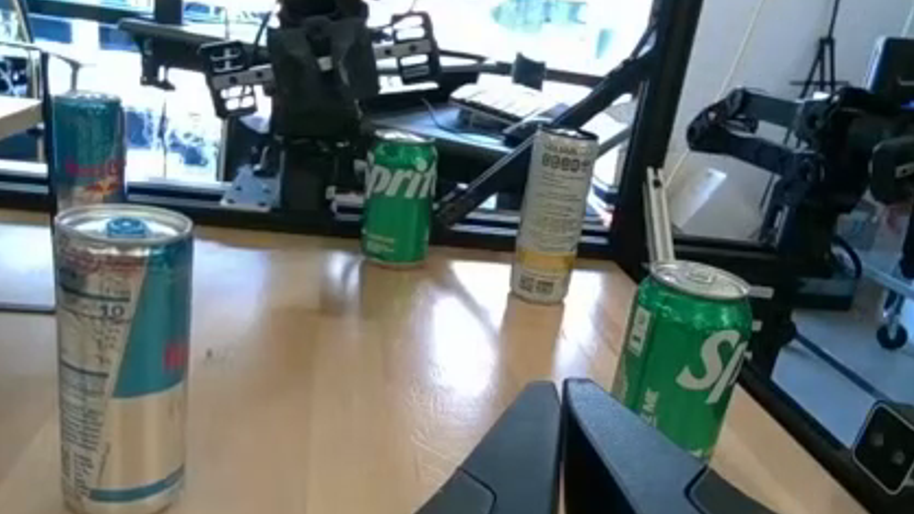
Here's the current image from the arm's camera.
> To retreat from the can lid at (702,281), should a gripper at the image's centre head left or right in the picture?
left
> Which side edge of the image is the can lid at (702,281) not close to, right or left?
left
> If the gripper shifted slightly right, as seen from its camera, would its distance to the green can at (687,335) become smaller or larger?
smaller
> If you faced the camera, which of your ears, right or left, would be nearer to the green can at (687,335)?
left
